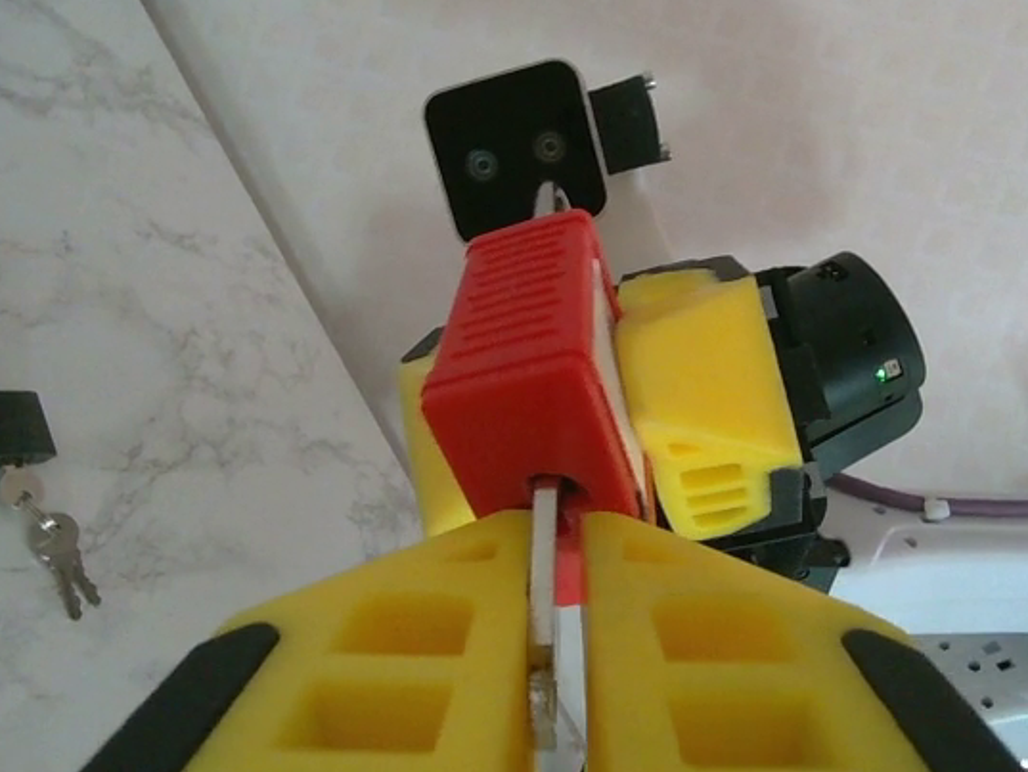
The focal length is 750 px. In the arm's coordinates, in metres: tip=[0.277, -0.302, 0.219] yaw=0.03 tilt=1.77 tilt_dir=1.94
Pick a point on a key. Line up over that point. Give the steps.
Key: pixel (548, 554)
Where the gripper would land: (562, 550)
Error right in the picture ≈ -0.006 m
Error up in the picture ≈ -0.016 m
Picture right, in the arm's axes = (cos(yaw), sin(yaw)) = (cos(0.03), sin(0.03)) = (1.000, 0.030)
Picture up, in the arm's axes = (-sin(yaw), cos(yaw)) = (-0.030, 1.000)
Move = error right × picture right + error up × picture up = -0.006 × (1.000, 0.030) + (-0.016) × (-0.030, 1.000) = (-0.006, -0.016) m
Goal = tip + move = (0.277, -0.302) + (-0.006, -0.016) = (0.271, -0.318) m
Distance to move = √((-0.006)² + (-0.016)²) = 0.017 m
Already lined up (within 0.02 m)? 0.017 < 0.02, so yes
